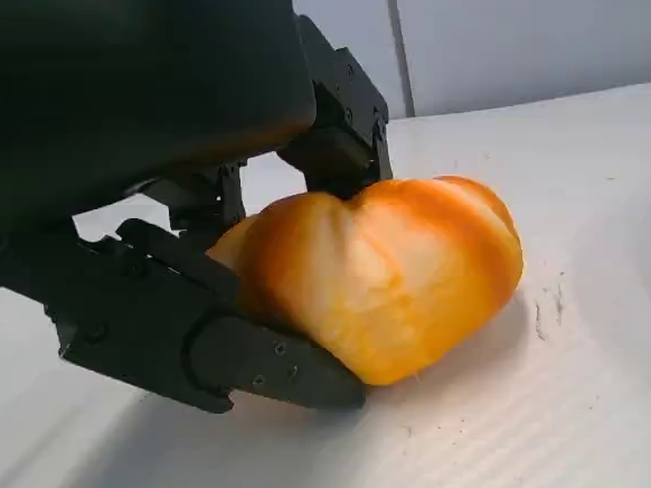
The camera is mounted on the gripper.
Query: Which is the closer of the two, the spot at [537, 346] or the spot at [365, 470]? Answer in JSON.
Result: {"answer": "spot at [365, 470]"}
Query: Which is the closer of the two, the spot at [543, 159] or the spot at [596, 260]? Answer in JSON.
Result: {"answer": "spot at [596, 260]"}
Query: Which is the closer of the two, the spot at [468, 459] or the spot at [205, 375]? Answer in JSON.
Result: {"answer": "spot at [205, 375]"}
Query: How far does the camera sit from the spot at [626, 255] in metres? A rough figure will do. Answer in JSON.
Result: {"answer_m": 0.18}
Query: how far the spot at [596, 260] from the spot at [543, 159]
(in metres) A rough figure will do. Answer in JSON.
Result: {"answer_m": 0.14}
Query: what's the real distance the spot at [537, 346] to the spot at [468, 459]
(in metres) A rough figure will do. Answer in JSON.
Result: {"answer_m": 0.05}
